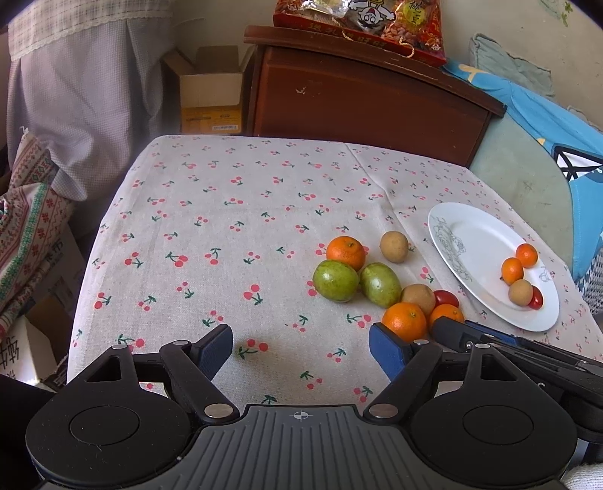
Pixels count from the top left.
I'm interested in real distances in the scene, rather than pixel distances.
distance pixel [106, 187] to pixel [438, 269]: 19.6in
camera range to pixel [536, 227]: 14.1in
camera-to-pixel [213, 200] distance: 10.3in
